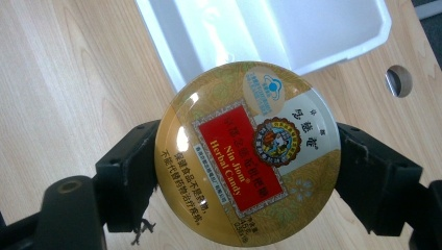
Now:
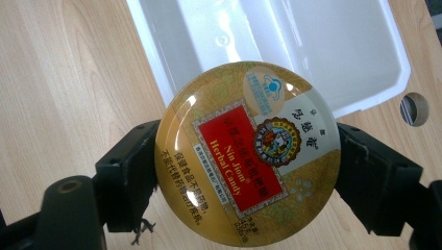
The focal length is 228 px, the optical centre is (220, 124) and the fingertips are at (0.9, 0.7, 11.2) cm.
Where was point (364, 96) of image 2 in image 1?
[348, 46]
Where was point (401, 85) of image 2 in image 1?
[384, 35]
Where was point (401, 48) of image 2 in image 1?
[382, 2]
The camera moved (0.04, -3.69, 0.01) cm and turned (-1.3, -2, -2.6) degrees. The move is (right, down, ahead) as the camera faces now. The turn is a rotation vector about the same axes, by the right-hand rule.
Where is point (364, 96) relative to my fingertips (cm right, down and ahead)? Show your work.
In image 1: (348, 46)
Lens distortion: small
Without the rotation = (348, 46) rotated by (1.3, 2, 2.6) degrees = (363, 45)
Disparity in y = 45 − 96 = -51 px
Pixels from centre = 45 − 124 = -79 px
Depth = (focal length × move down − pixels from centre × move ahead) ÷ disparity = (228 × (-3.69) − (-79) × 0.01) ÷ (-51) = (-841.32 − (-0.79)) ÷ (-51) = -840.53 ÷ (-51) = 16.5 cm
Right of the camera = (x − centre x) × depth ÷ focal length = (364 − 220) × 16.5 ÷ 228 = 10.4 cm
Down from the camera = (y − centre y) × depth ÷ focal length = (96 − 124) × 16.5 ÷ 228 = -2.0 cm
From the fingertips = (right, down, depth) − fingertips = (10.4, -2.0, 16.5) − (0.9, 0.7, 11.2) = (9.5, -2.7, 5.3) cm
Would the fingertips close on that exact spot? no
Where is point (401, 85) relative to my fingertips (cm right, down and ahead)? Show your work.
In image 1: (384, 35)
Lens distortion: small
Without the rotation = (384, 35) rotated by (1.3, 2, 2.6) degrees = (402, 35)
Disparity in y = 35 − 85 = -50 px
Pixels from centre = 35 − 124 = -89 px
Depth = (focal length × move down − pixels from centre × move ahead) ÷ disparity = (228 × (-3.69) − (-89) × 0.01) ÷ (-50) = (-841.32 − (-0.89)) ÷ (-50) = -840.43 ÷ (-50) = 16.8 cm
Right of the camera ≈ 13.5 cm
Down from the camera ≈ -2.9 cm
From the fingertips = (right, down, depth) − fingertips = (13.5, -2.9, 16.8) − (0.9, 0.7, 11.2) = (12.6, -3.6, 5.6) cm
Would the fingertips close on that exact spot? no
